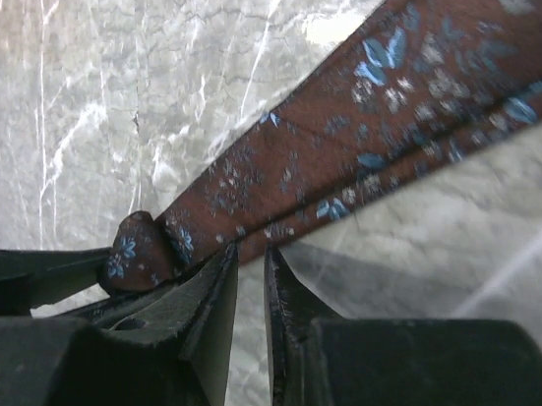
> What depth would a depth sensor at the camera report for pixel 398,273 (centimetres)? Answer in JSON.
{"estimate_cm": 12}
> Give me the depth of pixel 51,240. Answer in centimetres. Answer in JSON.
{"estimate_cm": 34}
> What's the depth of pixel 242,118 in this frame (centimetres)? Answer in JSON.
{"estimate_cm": 15}
